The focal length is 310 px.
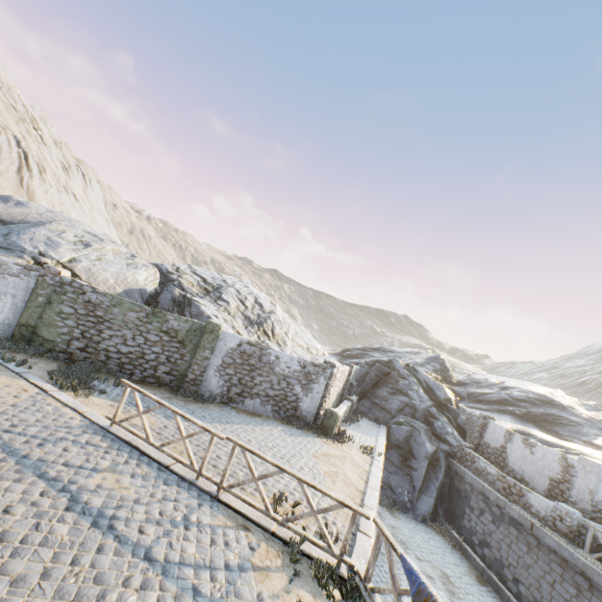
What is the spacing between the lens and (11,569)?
13.0 ft

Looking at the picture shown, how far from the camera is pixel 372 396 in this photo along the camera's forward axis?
2323 centimetres

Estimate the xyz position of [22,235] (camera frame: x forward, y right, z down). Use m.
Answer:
(13.33, -12.05, -2.83)

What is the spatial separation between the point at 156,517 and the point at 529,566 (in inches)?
595

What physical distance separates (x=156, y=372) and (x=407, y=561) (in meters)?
11.0

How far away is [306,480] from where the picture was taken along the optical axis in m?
6.49

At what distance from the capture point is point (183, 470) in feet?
24.1

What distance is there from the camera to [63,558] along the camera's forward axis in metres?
4.34

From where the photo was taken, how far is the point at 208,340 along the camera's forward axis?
43.1ft

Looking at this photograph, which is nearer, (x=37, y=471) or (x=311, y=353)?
(x=37, y=471)

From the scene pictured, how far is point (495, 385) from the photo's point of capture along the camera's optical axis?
29457 mm

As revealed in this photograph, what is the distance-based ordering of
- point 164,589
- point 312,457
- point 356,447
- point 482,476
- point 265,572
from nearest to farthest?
point 164,589 < point 265,572 < point 312,457 < point 356,447 < point 482,476

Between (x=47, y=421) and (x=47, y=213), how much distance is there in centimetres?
1513

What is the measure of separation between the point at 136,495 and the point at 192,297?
11.5 metres

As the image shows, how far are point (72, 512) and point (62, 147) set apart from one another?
81389 mm

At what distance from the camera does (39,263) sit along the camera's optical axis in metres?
12.5

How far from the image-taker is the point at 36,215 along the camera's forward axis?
1661cm

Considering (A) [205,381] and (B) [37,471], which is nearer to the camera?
(B) [37,471]

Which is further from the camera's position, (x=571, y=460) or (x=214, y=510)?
(x=571, y=460)

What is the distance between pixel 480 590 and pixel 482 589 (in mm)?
191

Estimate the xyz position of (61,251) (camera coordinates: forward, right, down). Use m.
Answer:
(13.54, -10.55, -2.15)

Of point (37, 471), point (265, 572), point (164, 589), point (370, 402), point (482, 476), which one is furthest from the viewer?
point (370, 402)

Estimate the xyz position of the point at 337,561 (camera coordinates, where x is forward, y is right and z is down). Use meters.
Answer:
(6.03, 0.71, 5.10)
